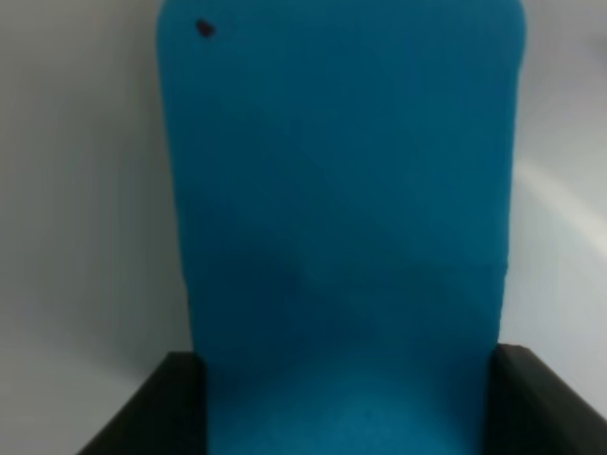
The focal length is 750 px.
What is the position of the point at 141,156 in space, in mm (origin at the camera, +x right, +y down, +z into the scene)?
(-29, -13, 135)

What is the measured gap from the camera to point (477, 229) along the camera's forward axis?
0.366ft

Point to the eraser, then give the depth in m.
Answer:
[339, 219], 0.110 m

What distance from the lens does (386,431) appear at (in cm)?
11.8

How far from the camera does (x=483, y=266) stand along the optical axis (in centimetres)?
11.3

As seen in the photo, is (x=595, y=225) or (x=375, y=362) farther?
(x=595, y=225)

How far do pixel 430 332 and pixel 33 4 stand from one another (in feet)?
0.279

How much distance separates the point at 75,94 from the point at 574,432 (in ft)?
0.316

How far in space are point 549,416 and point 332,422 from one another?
1.43 inches

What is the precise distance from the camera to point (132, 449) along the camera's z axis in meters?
0.088

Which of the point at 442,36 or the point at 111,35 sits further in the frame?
the point at 111,35

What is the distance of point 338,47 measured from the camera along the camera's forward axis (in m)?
0.105

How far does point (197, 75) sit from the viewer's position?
0.105 m

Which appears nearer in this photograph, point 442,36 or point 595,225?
point 442,36

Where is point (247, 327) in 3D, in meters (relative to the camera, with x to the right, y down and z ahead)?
(-0.009, 0.015, 0.114)

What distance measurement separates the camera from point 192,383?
10.7cm

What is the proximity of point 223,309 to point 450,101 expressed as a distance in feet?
0.150

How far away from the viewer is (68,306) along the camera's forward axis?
0.464 ft
